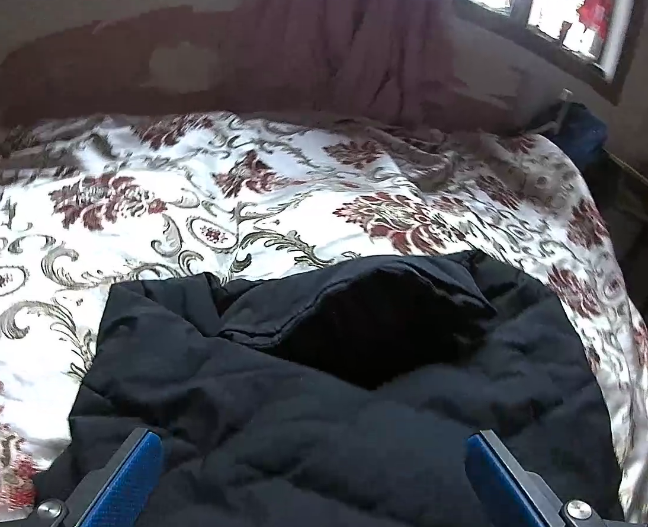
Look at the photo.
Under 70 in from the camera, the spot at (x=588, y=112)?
Yes.
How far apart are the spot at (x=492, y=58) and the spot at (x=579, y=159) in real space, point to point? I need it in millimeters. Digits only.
434
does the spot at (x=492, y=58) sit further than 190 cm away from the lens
No.
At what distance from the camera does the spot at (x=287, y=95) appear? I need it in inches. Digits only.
39.4
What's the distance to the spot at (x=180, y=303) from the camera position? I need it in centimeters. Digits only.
34.4
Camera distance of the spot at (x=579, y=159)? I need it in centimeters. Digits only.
92.9
